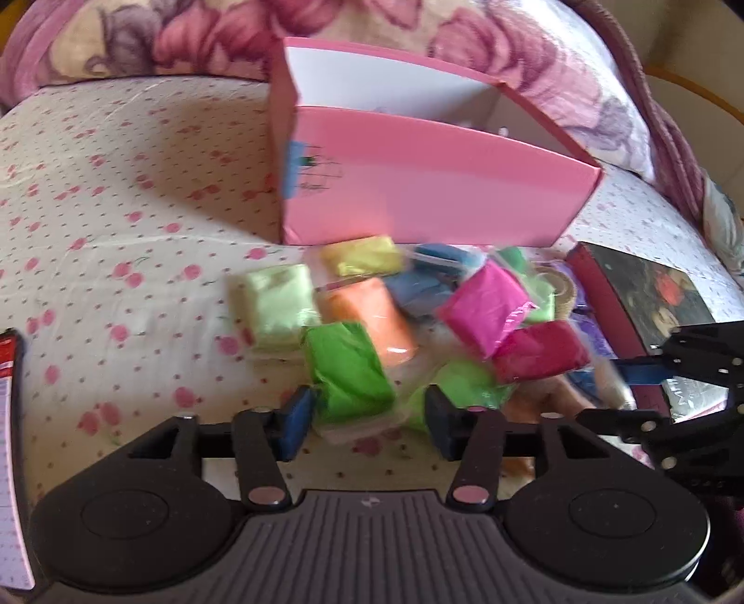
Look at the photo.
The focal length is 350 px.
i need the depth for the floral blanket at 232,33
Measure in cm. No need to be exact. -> Approx. 36 centimeters
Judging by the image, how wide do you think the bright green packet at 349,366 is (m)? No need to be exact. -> Approx. 0.03 meters
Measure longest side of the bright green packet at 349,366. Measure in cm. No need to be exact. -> Approx. 5 centimeters
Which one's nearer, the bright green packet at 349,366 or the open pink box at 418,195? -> The bright green packet
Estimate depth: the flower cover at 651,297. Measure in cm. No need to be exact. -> Approx. 28 centimeters
